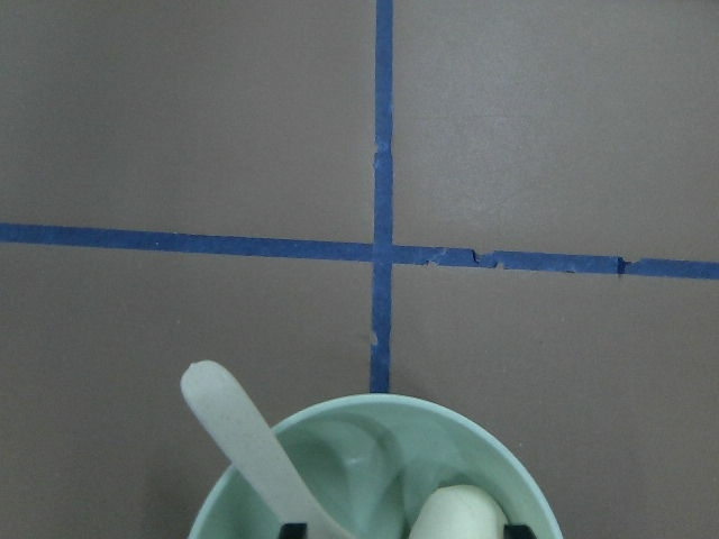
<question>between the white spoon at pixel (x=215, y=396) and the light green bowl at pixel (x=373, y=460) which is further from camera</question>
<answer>The light green bowl</answer>
